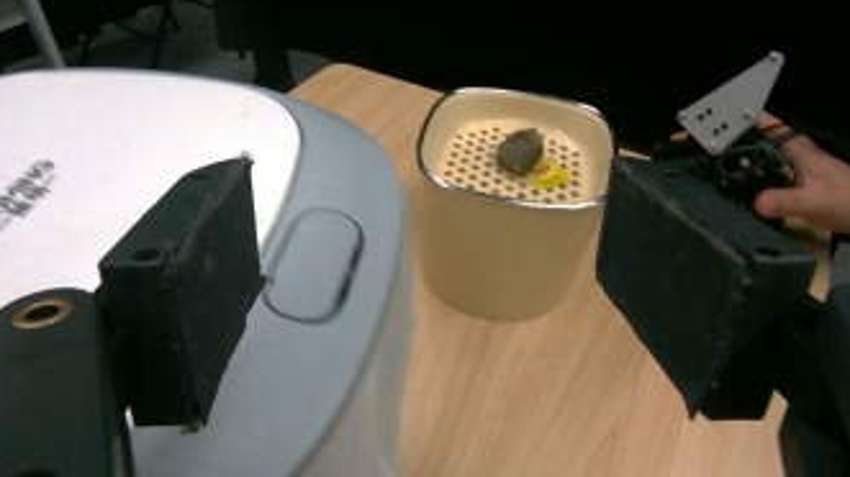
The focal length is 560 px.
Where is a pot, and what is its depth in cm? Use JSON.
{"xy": [504, 250], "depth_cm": 39.1}
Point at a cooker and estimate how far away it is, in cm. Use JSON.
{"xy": [42, 198], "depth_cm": 17.0}
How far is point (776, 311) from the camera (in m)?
0.073
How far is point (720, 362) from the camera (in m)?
0.077
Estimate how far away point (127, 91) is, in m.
0.213
